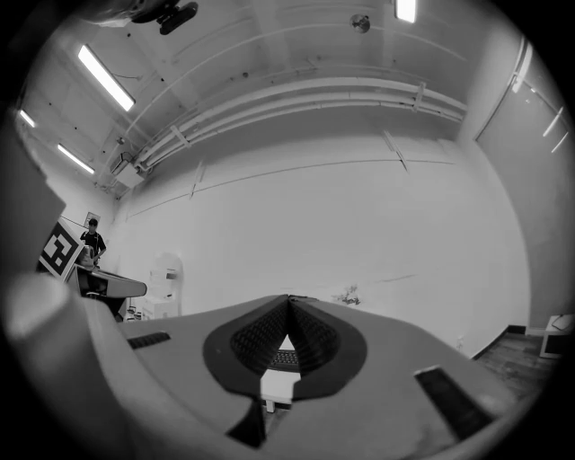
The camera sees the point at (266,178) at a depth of 1.41 m.
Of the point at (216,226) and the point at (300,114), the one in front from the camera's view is the point at (216,226).
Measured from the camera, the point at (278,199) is 1.27 m away.
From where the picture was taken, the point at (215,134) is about 1.47 m away.
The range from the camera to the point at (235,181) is 1.50 m.
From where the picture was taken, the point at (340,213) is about 1.09 m away.
